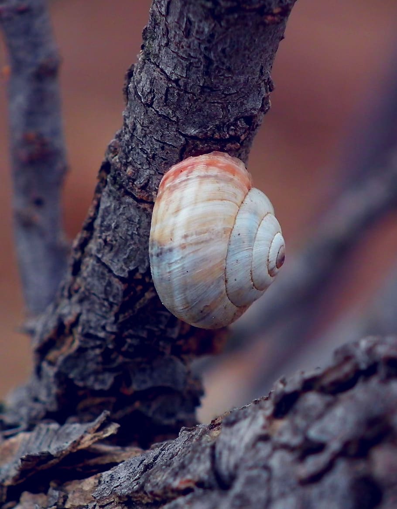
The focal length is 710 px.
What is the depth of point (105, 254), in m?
0.07
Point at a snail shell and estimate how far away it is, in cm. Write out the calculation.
Position in the image: (213, 240)
Opposite edges: (211, 154), (214, 327)
Span in pixels = sqrt((214 - 211)^2 + (327 - 154)^2) = 173 px
Physical span: about 1.7 cm
Depth = focal length * physical span / span in pixels = 710 * 1.7 / 173 = 7.0 cm
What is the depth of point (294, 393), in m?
0.06
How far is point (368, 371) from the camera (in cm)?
5.4
